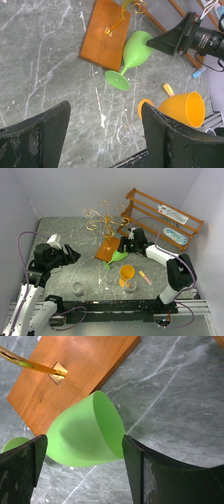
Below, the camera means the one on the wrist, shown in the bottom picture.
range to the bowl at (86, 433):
15 cm
